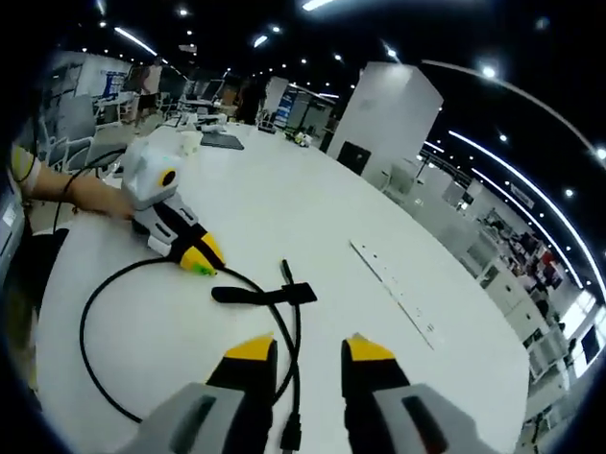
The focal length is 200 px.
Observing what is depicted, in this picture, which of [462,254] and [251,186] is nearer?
[251,186]

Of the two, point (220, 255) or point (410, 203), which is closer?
point (220, 255)

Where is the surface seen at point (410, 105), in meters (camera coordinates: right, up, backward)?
(1.690, 1.995, -2.471)

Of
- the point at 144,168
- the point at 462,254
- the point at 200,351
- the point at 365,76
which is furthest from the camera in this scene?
the point at 365,76

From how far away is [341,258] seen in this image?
0.384 m

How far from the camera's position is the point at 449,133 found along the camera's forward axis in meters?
3.793

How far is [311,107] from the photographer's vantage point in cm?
533.0

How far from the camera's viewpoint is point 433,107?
2.571 metres

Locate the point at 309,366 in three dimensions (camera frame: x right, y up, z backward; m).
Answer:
(0.007, -0.153, -0.185)

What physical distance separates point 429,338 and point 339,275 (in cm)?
21.2

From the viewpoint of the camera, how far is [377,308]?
0.986 feet

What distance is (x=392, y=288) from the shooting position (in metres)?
0.358

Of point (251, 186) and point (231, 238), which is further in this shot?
point (251, 186)

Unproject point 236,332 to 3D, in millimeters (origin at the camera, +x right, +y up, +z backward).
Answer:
(-74, -115, -191)

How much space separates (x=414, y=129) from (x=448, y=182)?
1.401 metres

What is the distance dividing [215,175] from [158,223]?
324 mm

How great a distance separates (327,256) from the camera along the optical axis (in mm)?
375

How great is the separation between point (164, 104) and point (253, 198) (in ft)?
18.896

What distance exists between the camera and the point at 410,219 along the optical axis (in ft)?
2.859

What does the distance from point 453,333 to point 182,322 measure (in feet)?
1.602

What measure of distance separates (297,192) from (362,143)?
279.2 centimetres

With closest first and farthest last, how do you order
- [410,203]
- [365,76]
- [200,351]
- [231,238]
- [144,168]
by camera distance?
[200,351] → [144,168] → [231,238] → [410,203] → [365,76]

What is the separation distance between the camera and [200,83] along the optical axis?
4.017m
